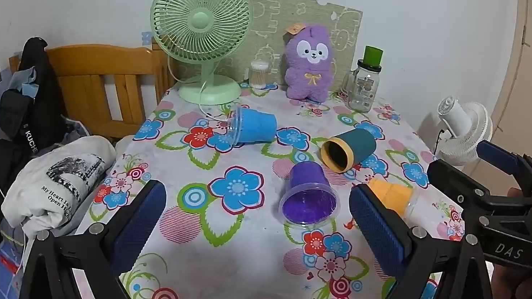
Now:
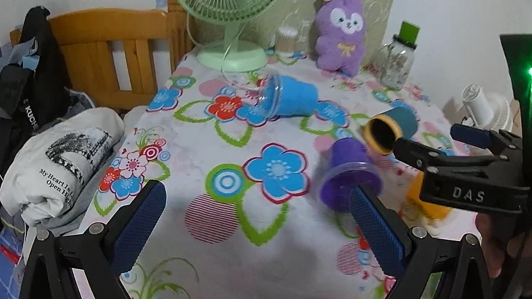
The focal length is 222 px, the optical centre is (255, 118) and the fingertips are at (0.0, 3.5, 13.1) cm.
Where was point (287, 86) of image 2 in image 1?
[248, 117]
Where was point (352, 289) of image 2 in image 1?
[297, 287]
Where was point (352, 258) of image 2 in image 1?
[298, 261]
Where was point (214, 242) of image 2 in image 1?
[181, 242]
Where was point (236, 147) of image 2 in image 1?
[204, 170]
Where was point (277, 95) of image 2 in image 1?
[238, 126]
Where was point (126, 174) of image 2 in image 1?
[115, 190]
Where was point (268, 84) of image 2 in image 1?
[234, 116]
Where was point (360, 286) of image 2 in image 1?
[305, 285]
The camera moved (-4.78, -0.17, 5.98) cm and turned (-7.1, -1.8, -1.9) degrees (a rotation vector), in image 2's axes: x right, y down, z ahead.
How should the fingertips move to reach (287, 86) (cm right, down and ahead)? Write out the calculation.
In image 1: (248, 117)
Lens distortion: small
Corrected for the turn = (248, 117) rotated by (7.1, 1.8, 1.9) degrees = (255, 89)
Parallax in x = 255 − 287 = -32 px
Pixels from centre = 255 − 255 = 0 px
Depth = (focal length × move right − pixels from centre × move ahead) ÷ parallax = (222 × (-4.78) − 0 × 5.98) ÷ (-32) = (-1061.16 − 0) ÷ (-32) = -1061.16 ÷ (-32) = 33.2 cm
Right of the camera ≈ 4.9 cm
Down from the camera ≈ -4.9 cm
From the fingertips = (right, down, depth) − fingertips = (4.9, -4.9, 33.2) − (0.0, 3.5, 13.1) = (4.9, -8.4, 20.1) cm
Would closing now pinch that exact spot? no
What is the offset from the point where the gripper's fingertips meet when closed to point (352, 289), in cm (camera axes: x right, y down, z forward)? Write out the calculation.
In image 1: (297, 287)
Lens distortion: too large to triangulate
Estimated depth ≈ 15.5 cm
Right of the camera ≈ 9.6 cm
Down from the camera ≈ 16.9 cm
From the fingertips = (right, down, depth) − fingertips = (9.6, 16.9, 15.5) − (0.0, 3.5, 13.1) = (9.6, 13.4, 2.4) cm
Would closing now pinch that exact spot? no
